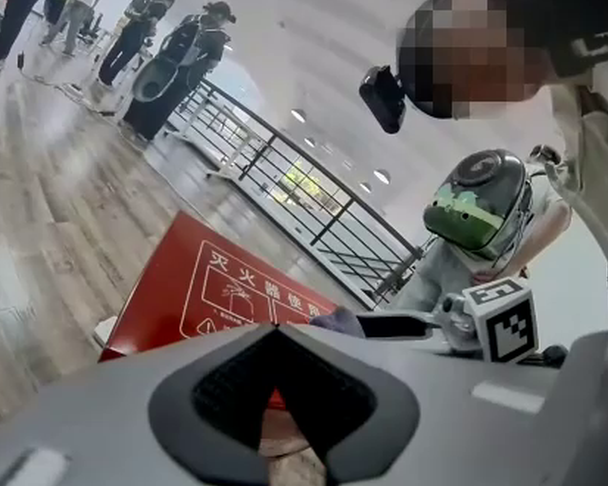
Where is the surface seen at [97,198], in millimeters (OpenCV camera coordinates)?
(-991, -196, 793)

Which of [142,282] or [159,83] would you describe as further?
[159,83]

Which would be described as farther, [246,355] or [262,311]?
[262,311]

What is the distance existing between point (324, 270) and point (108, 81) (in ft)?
14.434

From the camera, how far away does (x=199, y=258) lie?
0.684 ft

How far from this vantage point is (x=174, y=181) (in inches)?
64.40

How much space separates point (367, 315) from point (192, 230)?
0.227 metres

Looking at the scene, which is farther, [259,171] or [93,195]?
[259,171]

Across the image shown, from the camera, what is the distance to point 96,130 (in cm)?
114.3

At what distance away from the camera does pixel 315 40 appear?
331.6 cm

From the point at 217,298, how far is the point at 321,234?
311.8cm

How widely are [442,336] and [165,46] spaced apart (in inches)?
97.01

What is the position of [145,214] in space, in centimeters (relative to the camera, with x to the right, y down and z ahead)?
(-87.2, -14.3, 103.2)

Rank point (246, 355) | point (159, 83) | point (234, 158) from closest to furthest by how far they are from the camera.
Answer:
1. point (246, 355)
2. point (159, 83)
3. point (234, 158)

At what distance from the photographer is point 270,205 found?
324.3 centimetres

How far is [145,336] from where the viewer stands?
0.377 feet

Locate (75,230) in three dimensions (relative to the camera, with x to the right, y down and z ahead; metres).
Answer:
(-0.862, -0.023, 0.591)

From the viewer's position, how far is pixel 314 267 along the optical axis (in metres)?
2.888

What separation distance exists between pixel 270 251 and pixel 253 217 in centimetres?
69.4

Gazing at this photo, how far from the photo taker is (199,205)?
1.681m

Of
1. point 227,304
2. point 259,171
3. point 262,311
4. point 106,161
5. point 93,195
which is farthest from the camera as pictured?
point 259,171

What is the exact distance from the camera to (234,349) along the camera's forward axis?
0.274 feet

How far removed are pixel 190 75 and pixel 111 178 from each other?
1.330 m
